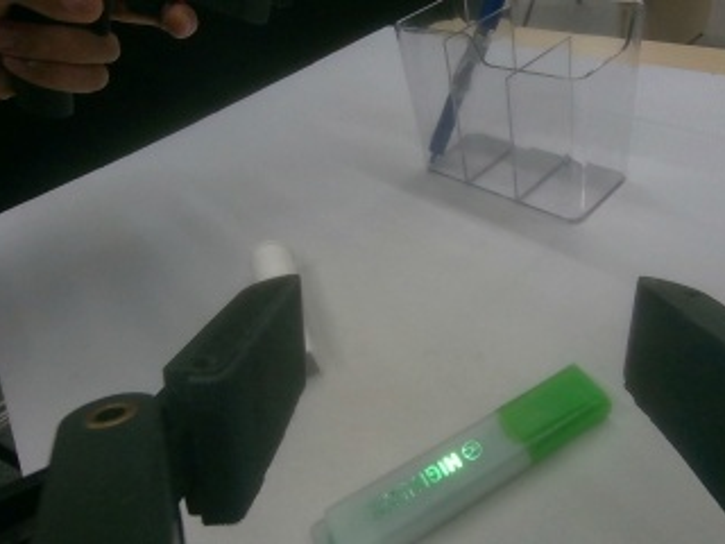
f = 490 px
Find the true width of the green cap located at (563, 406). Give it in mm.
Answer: 23
